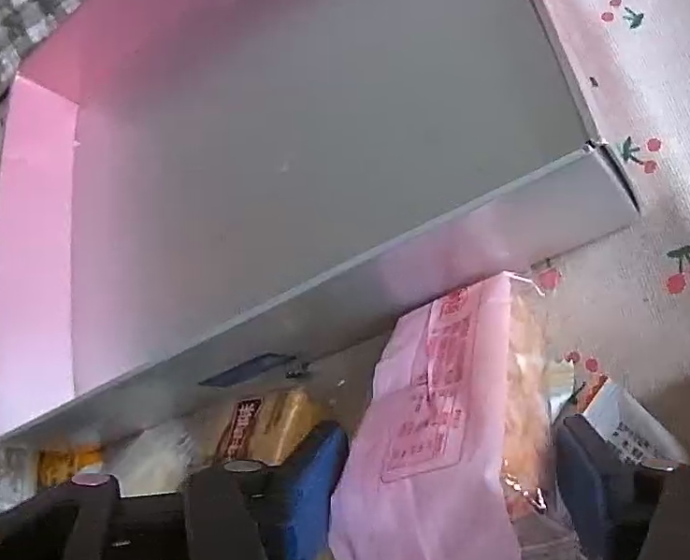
(1) Estimate how far from the lens the surface at x=114, y=160 is. (Unit: centimetres) Number only.
Solution: 32.4
(2) Say the depth of the surface at x=17, y=531. (Unit: centimetres) Number only.
Solution: 7.8
(3) The surface at x=10, y=165 vs the surface at x=625, y=61: is the first one nearer the camera?
Solution: no
(4) Depth reading at the surface at x=182, y=230? (Unit: centimetres) Number only.
Solution: 28.0
(5) please estimate depth for the surface at x=460, y=458
(Unit: centimetres) Number only.
Solution: 12.0
(6) How far do you reckon the surface at x=625, y=61 is from the surface at x=182, y=230? (Unit: centimetres) Number only.
Solution: 18.1
(7) What depth would a depth sensor at the camera report for the surface at x=445, y=364? (Unit: centimetres) Number only.
Solution: 13.4
